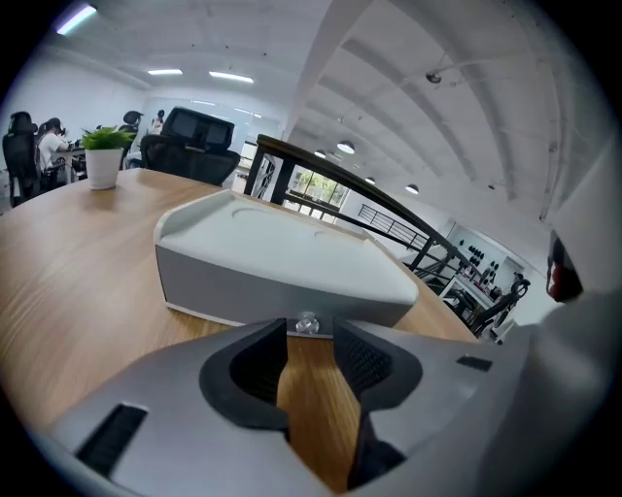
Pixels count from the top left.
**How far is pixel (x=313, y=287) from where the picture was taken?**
10.7 centimetres

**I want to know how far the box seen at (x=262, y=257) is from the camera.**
10.7 centimetres

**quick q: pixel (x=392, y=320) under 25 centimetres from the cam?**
Yes

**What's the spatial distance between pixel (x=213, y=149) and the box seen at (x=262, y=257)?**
81.0 centimetres

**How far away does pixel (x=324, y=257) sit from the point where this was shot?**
14.8 centimetres

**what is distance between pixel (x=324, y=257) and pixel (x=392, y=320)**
11.2 centimetres

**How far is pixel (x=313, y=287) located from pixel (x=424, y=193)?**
721.2 centimetres

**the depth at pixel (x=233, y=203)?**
17.4 centimetres

